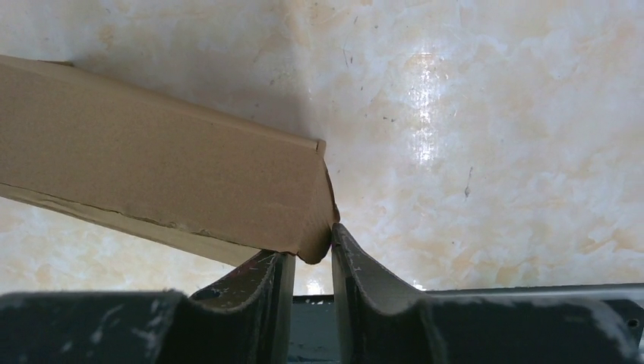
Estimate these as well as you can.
In terms of distance to the camera, which is greater: the point at (273, 289) or the point at (571, 158)?
=> The point at (571, 158) is the farther one.
Is the camera closer to the point at (422, 23) than to the point at (367, 233)?
=> yes
The point at (456, 190) is how far from the camera?
=> The point at (456, 190) sits about 235 mm away.
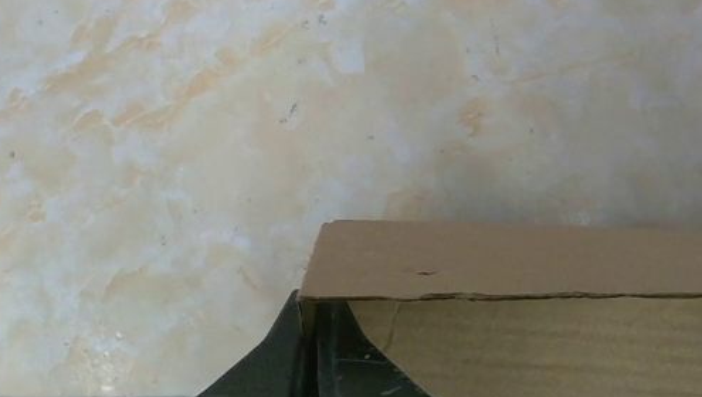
In terms of distance to the camera, which is greater: the point at (146, 264) or the point at (282, 366)?
=> The point at (146, 264) is the farther one.
The point at (365, 114) is how far from the camera?
=> The point at (365, 114) sits about 250 mm away.
